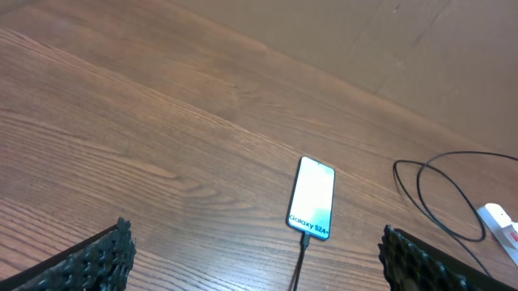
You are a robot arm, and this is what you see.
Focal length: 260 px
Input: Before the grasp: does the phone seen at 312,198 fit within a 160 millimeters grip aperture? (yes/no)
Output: Yes.
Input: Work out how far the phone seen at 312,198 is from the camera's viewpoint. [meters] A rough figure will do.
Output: It's roughly 0.47 meters from the lens.
